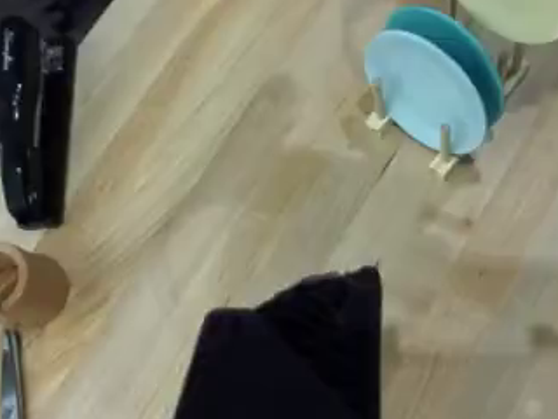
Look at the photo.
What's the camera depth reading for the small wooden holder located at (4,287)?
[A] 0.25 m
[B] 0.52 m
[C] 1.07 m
B
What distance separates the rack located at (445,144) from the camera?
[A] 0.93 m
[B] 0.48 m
B
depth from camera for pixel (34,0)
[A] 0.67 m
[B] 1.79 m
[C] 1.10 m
B
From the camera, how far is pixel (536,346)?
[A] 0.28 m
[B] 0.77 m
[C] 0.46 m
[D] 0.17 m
C
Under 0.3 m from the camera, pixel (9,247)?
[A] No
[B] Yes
A
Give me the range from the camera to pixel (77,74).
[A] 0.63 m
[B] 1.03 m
A
